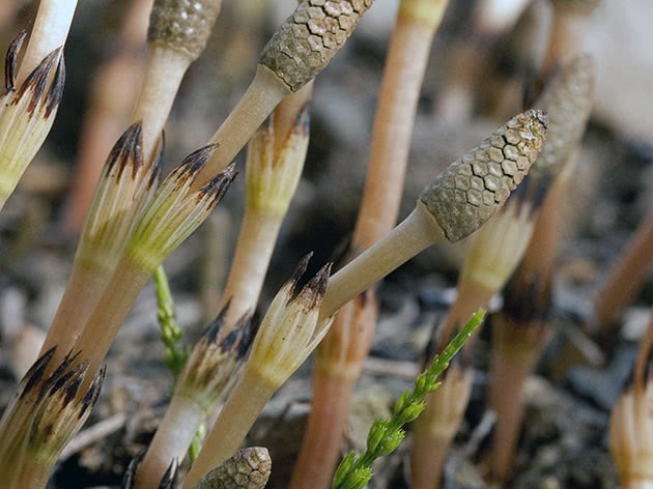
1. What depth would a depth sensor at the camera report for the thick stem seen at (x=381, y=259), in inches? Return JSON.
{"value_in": 8.8}
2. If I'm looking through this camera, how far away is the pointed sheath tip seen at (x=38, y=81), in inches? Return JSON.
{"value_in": 8.9}
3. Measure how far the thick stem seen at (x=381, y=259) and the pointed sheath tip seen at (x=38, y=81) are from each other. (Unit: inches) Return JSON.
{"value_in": 2.6}
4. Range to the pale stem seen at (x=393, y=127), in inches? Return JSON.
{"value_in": 10.4}
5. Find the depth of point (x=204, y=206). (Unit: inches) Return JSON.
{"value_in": 8.9}
